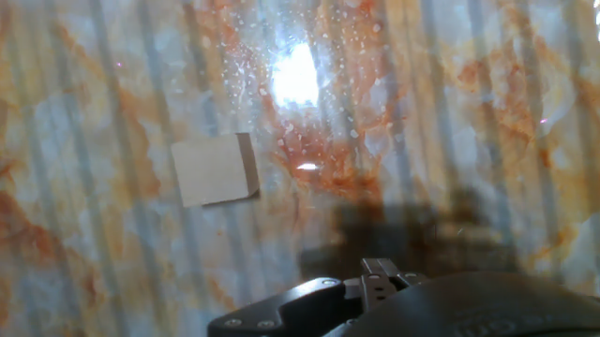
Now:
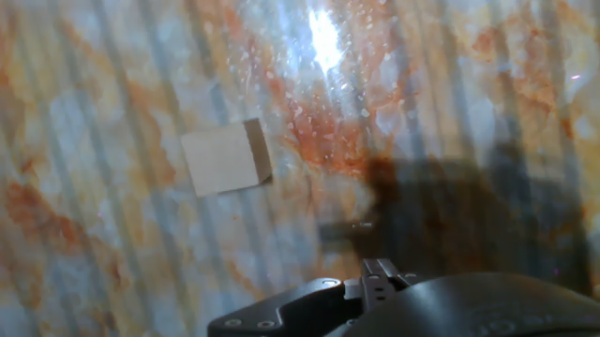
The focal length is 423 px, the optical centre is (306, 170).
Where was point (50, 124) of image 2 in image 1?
[33, 128]
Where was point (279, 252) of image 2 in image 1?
[263, 269]
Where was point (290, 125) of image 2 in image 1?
[280, 142]
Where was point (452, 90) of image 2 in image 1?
[438, 116]
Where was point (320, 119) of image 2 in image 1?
[310, 137]
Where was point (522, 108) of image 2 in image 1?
[503, 137]
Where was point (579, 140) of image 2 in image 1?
[556, 170]
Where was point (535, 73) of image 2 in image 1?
[516, 105]
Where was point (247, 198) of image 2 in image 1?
[233, 213]
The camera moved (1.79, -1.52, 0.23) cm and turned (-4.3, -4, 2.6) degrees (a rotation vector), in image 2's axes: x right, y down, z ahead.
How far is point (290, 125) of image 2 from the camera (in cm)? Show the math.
Same point in image 1: (280, 142)
Lens distortion: small
Without the rotation = (280, 142) rotated by (4.3, 4, -2.6) degrees = (308, 111)
Disparity in x = 308 - 290 = 18 px
Pixels from centre = 308 - 306 = 2 px
Depth = (focal length · move right - pixels from centre · move ahead) / disparity = (423 · 1.79 - 2 · 0.23) / 18 = (757.17 - 0.46) / 18 = 756.71 / 18 = 42.0 cm
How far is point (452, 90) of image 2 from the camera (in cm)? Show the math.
Same point in image 1: (438, 116)
Lens distortion: small
Without the rotation = (438, 116) rotated by (4.3, 4, -2.6) degrees = (470, 75)
Disparity in x = 470 - 452 = 18 px
Pixels from centre = 470 - 306 = 164 px
Depth = (focal length · move right - pixels from centre · move ahead) / disparity = (423 · 1.79 - 164 · 0.23) / 18 = (757.17 - 37.72) / 18 = 719.45 / 18 = 40.0 cm
